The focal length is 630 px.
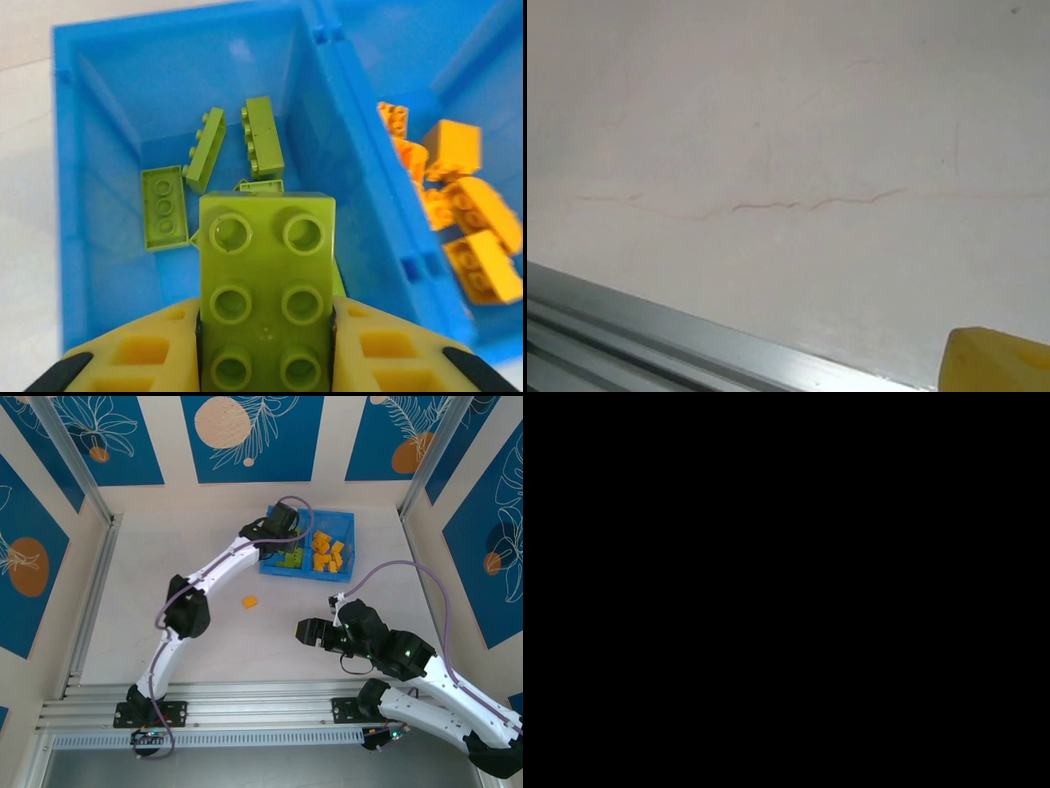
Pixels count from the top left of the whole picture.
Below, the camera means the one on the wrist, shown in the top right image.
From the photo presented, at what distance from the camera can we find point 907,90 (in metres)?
0.298

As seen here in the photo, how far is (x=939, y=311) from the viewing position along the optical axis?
291 mm

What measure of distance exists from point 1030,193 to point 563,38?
32.2cm

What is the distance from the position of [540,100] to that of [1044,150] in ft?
1.100

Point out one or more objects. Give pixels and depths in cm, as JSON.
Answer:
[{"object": "aluminium rail", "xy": [714, 348], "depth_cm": 35.6}]

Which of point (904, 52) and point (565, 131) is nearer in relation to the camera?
point (904, 52)

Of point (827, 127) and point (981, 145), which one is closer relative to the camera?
point (981, 145)

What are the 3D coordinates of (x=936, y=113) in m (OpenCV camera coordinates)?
(0.065, -0.037, 0.292)

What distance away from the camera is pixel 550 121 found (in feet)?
1.427

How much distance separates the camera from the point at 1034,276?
0.891 feet

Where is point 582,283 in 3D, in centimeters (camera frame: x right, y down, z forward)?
(-13.8, 5.9, 41.6)

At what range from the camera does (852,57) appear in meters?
0.312

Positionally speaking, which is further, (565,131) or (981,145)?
(565,131)

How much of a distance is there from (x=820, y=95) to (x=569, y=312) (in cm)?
23.7

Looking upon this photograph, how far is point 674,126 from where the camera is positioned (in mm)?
372

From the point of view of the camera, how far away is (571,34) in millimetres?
426

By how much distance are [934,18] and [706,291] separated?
18.7cm

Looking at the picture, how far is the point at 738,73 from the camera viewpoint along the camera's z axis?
34.8cm
